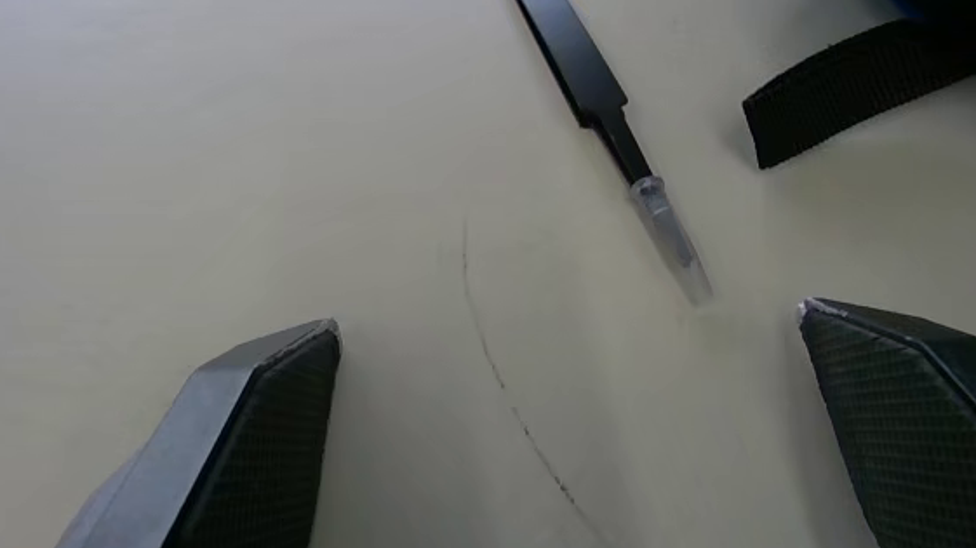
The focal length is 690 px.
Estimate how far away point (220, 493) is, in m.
0.062
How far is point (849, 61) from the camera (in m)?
0.127
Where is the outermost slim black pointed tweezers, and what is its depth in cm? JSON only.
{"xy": [594, 93], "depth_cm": 13.0}
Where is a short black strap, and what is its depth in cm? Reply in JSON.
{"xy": [902, 60], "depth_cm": 12.9}
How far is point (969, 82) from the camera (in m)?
0.139
